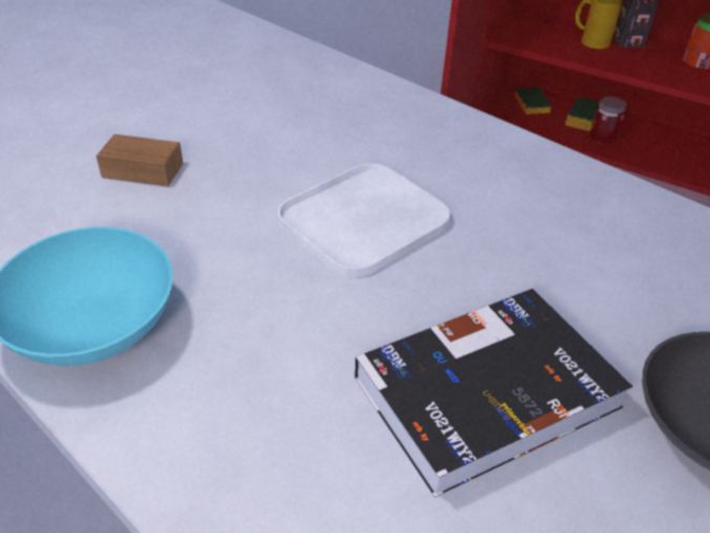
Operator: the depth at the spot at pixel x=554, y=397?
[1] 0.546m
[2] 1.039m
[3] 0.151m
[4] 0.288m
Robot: [1]
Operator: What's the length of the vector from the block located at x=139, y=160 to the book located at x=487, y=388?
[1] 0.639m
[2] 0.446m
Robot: [2]
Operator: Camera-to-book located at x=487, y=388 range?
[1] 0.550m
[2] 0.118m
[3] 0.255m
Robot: [1]
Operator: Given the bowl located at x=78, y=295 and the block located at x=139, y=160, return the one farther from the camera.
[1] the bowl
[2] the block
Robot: [2]
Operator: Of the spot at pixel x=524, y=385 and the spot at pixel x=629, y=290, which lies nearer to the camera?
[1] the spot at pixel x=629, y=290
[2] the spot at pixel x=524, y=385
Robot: [2]
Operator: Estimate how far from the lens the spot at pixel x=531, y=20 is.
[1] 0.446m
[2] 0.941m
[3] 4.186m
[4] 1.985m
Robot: [4]
